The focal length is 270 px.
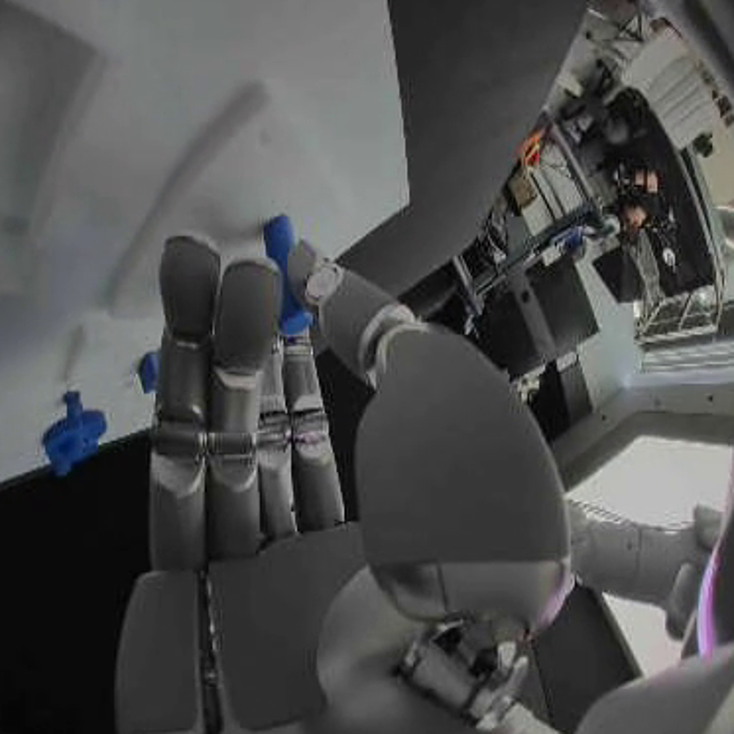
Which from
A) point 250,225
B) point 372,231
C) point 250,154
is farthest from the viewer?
point 372,231

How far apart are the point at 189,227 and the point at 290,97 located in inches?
2.31

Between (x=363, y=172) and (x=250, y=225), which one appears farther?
(x=363, y=172)

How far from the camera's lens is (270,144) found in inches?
3.38

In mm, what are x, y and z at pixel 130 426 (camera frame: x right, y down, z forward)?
(-270, 54, 224)

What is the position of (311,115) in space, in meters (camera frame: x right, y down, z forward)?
(-0.020, -0.082, 0.087)

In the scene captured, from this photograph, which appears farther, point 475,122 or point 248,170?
point 475,122

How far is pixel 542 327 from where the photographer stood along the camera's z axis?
3.121 feet

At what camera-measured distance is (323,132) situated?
9.9cm

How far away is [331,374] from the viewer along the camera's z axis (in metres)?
2.07

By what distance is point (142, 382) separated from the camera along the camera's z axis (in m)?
0.14

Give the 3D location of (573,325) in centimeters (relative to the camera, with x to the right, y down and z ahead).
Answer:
(83.1, -13.4, 88.6)

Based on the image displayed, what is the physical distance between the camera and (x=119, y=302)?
9.1 centimetres

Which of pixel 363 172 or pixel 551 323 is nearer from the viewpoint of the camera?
pixel 363 172

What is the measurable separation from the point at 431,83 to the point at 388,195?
79 millimetres

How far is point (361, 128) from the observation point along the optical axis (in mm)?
109

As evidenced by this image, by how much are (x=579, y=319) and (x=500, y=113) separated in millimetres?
1026

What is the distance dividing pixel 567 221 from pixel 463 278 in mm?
474

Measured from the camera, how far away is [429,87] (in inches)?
4.32

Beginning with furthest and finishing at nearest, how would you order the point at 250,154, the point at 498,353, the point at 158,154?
the point at 498,353, the point at 250,154, the point at 158,154

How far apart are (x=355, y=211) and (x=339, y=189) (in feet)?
0.11

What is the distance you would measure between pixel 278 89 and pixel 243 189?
3.8 centimetres

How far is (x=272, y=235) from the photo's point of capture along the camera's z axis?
11.8cm
